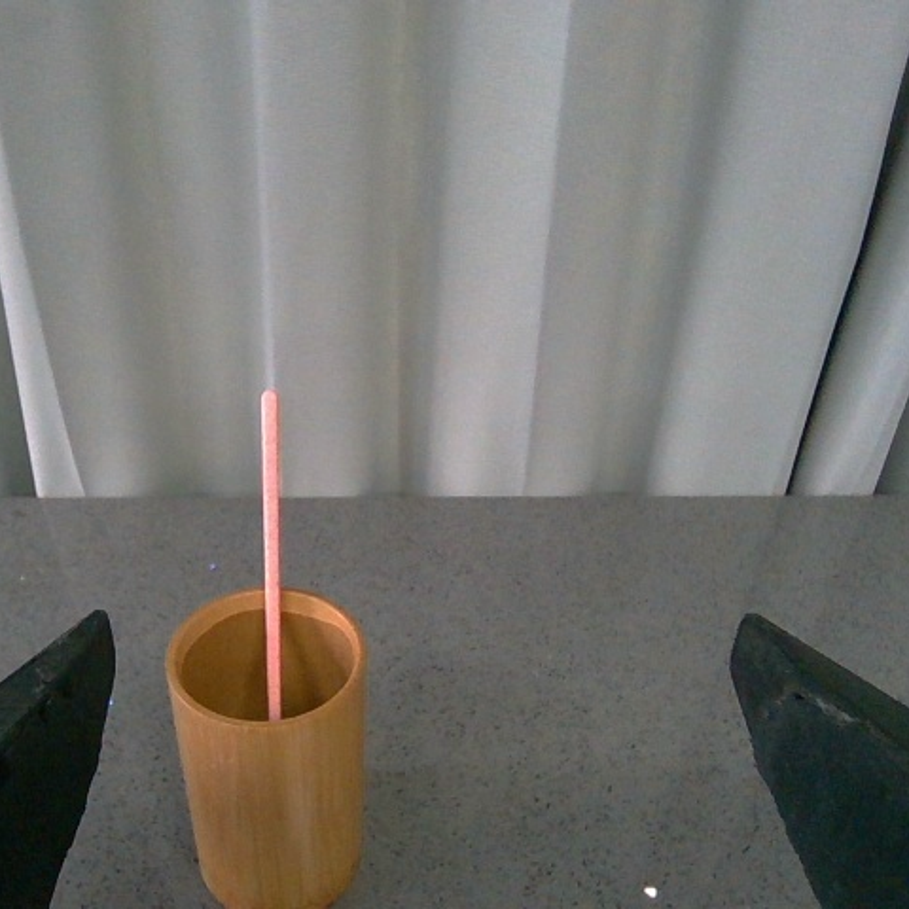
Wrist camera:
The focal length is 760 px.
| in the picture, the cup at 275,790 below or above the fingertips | below |
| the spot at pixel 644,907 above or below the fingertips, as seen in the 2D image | below |
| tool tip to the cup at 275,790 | 22 cm |
